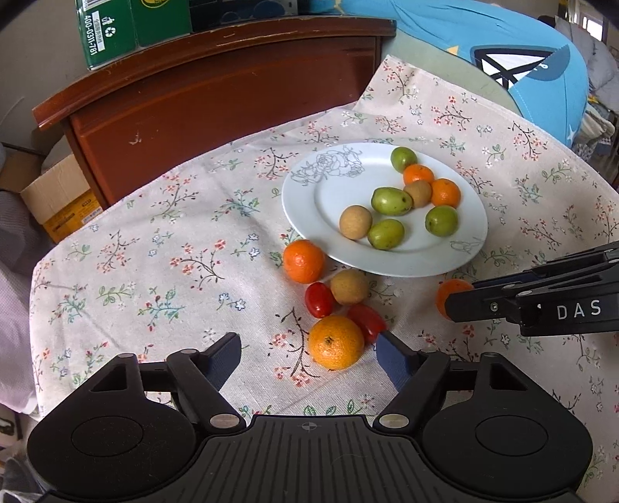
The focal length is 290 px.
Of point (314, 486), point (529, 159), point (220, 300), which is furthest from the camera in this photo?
point (529, 159)

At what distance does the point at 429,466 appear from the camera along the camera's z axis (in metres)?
0.045

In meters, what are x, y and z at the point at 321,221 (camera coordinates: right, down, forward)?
(0.010, -0.040, 0.252)

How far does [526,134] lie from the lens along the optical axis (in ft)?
0.856

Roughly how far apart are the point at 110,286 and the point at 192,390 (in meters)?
0.219

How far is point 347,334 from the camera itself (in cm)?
16.8

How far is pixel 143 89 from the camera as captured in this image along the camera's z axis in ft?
0.745

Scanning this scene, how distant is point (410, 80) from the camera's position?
356mm

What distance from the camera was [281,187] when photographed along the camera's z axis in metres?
0.301

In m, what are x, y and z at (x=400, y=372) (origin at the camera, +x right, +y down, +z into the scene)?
(0.036, 0.042, 0.108)

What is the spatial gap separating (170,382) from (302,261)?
13.9 cm

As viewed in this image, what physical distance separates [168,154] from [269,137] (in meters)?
0.138

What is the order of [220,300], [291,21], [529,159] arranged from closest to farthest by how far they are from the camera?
[220,300] < [291,21] < [529,159]

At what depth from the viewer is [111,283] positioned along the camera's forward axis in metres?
0.228

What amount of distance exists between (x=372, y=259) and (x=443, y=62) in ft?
1.084

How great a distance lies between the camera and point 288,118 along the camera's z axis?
14.68 inches

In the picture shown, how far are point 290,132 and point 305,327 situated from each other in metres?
0.296

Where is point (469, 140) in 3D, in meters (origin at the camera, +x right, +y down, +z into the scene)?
(0.226, -0.181, 0.338)

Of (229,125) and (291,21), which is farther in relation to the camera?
(229,125)

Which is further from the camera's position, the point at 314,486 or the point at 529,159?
the point at 529,159

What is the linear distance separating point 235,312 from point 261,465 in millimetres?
171

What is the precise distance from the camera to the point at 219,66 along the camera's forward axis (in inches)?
10.27

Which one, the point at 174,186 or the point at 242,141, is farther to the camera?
the point at 242,141
